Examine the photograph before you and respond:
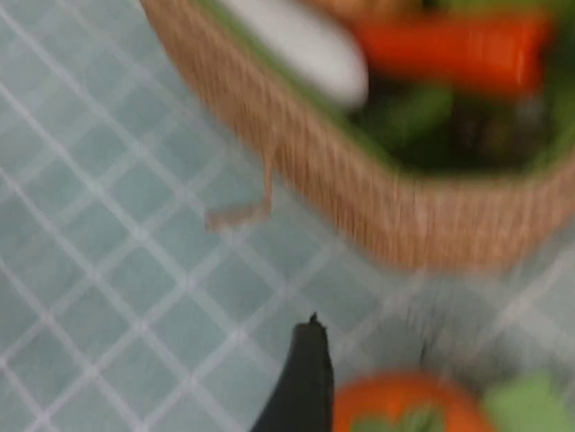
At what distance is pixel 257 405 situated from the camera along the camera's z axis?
36.2cm

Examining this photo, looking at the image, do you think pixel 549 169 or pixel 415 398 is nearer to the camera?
pixel 549 169

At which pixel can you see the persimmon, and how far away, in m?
(405, 416), 0.296 m

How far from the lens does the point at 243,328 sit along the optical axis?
14.99 inches

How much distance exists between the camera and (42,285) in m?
0.414

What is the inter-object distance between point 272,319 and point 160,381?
0.076 meters

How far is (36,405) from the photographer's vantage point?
385 millimetres

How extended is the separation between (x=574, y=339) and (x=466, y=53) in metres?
0.163

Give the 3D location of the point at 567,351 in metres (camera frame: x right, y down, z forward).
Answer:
(0.149, 0.072, 0.347)

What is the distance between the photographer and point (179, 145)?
0.439 meters

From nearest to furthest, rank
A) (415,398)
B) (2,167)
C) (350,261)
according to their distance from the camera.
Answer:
1. (415,398)
2. (350,261)
3. (2,167)

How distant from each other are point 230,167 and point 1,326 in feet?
0.596

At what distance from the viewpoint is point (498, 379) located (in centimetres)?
34.7

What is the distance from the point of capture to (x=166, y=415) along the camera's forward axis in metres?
0.369

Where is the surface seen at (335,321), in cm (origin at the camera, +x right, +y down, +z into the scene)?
(2.8, 6.2, 37.4)

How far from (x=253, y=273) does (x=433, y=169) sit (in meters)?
0.125

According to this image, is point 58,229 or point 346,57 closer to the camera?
point 346,57

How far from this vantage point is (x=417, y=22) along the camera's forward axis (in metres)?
0.338
